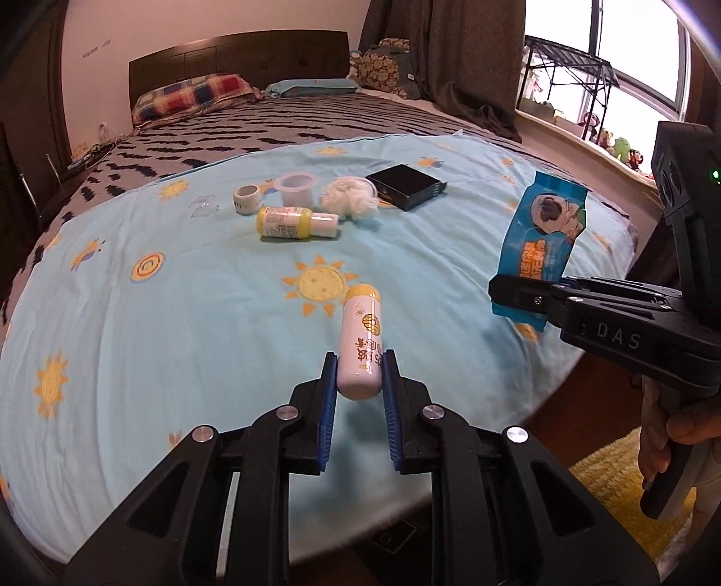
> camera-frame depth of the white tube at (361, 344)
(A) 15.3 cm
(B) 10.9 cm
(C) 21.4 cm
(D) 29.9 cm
(B) 10.9 cm
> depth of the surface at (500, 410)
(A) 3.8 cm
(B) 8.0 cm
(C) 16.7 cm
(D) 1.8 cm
(C) 16.7 cm
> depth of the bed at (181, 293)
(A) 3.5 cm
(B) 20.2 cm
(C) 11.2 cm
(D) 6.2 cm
(B) 20.2 cm
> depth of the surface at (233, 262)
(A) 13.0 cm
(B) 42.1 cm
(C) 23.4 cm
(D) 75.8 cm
(C) 23.4 cm
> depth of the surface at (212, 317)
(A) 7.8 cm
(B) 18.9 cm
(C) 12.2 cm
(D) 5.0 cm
(B) 18.9 cm
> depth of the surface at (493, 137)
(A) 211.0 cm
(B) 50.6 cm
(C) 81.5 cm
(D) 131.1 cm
(C) 81.5 cm
